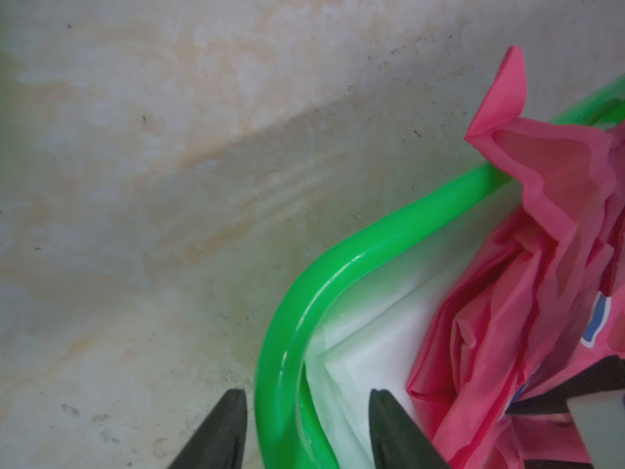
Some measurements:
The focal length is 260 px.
<question>how far is the spot at pixel (253, 149) from the spot at pixel (380, 133) in real life
(Unit: centimeters) Leave out the unit.</question>
<answer>10.5</answer>
<question>Now determine: the spot at pixel (315, 47) or the spot at pixel (50, 324), which is farther from the camera?</question>
<answer>spot at pixel (315, 47)</answer>
<question>Find the depth of the spot at pixel (265, 262). (Unit: centimeters) Leave out the unit.</question>
<answer>18.1</answer>
<question>The spot at pixel (380, 133) — depth? (Unit: centimeters) Leave out the unit.</question>
<answer>21.8</answer>
